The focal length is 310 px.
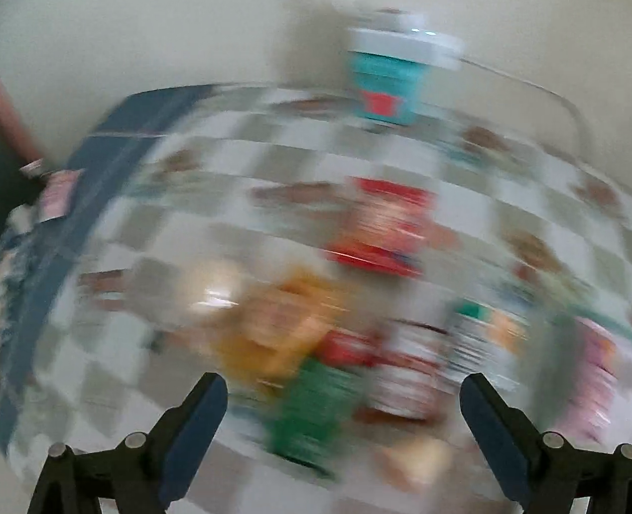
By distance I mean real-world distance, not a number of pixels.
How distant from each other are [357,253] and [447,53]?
0.241 m

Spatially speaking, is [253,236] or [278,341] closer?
[278,341]

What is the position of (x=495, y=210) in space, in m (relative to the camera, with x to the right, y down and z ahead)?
(0.183, -0.053, 0.279)

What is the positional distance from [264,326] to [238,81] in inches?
17.64

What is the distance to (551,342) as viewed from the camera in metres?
0.204

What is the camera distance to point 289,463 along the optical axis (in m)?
0.187

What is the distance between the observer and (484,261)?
0.251m

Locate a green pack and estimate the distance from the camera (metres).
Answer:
(315, 413), 0.183 metres

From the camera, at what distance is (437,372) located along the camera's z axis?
187 mm

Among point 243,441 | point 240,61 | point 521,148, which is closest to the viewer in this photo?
point 243,441

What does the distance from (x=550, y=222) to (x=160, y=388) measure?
42.2 centimetres

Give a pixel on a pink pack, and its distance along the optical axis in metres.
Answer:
(591, 378), 0.150 metres

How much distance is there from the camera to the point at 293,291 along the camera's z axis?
0.700 feet

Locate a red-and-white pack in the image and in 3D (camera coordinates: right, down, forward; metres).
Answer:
(408, 378), at (0.061, 0.080, 0.187)

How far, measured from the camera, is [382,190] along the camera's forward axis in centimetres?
25.8

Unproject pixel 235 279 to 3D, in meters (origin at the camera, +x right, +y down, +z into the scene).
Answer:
(-0.072, 0.019, 0.269)

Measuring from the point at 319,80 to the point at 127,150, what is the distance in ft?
1.049

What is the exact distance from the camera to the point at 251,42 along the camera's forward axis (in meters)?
0.391

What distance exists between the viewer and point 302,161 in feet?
1.101

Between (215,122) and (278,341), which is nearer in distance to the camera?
(278,341)

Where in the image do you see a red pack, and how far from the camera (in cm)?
(383, 228), 23.6 cm

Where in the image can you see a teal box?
(387, 83)

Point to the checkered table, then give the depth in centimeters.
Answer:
(291, 157), 34.2 centimeters
